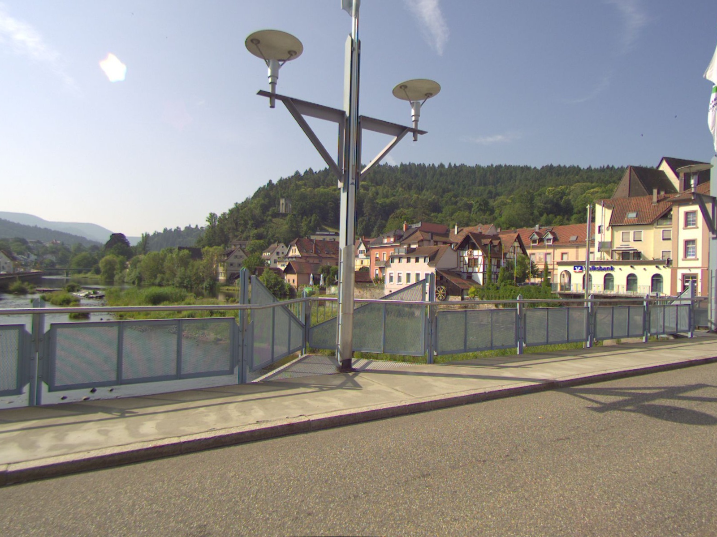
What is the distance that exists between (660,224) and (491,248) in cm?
2426

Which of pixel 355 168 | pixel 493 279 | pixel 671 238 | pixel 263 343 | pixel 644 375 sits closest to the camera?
pixel 263 343

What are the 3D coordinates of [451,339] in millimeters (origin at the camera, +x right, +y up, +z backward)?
(1621, -1192, -7772)

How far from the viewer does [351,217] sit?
667cm

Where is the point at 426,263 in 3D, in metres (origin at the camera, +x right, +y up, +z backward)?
(11.84, 0.76, -77.61)

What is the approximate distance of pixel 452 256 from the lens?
7951 cm

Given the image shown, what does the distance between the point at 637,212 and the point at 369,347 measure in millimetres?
70486

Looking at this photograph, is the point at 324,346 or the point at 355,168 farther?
the point at 324,346

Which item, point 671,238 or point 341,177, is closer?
point 341,177

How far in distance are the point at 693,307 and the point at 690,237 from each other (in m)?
42.2

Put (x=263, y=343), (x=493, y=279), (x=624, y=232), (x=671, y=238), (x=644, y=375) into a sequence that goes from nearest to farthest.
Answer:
(x=263, y=343) < (x=644, y=375) < (x=671, y=238) < (x=624, y=232) < (x=493, y=279)

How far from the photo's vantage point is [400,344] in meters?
7.48

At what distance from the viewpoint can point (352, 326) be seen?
7683mm

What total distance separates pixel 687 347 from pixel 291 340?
809 centimetres

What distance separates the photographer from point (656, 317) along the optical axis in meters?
11.5

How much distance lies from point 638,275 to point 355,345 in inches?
2170

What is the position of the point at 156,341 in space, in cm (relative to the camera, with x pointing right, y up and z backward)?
(-244, -85, -520)

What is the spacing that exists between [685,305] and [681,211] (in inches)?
1799

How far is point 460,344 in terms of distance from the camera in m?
7.88

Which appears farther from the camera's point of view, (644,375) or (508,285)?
(508,285)

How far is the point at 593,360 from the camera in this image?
25.0 feet

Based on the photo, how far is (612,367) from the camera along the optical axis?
7.20 meters

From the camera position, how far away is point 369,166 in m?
7.04
